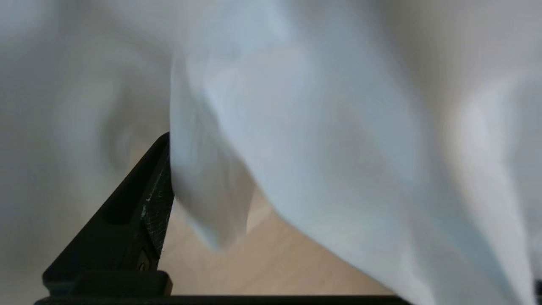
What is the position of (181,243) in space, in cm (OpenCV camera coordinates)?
(-22.0, 22.1, 66.7)

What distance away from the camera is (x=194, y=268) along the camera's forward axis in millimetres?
685

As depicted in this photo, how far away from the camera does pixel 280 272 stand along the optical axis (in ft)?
2.52

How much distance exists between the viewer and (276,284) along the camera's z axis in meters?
0.77

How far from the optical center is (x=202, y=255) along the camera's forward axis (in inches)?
27.15

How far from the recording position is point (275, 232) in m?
0.75

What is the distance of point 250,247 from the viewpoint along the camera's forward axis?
728 millimetres

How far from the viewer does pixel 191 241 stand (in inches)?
26.61

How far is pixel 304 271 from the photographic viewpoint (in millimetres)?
795

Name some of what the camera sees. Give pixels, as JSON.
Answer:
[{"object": "duvet", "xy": [322, 139]}]
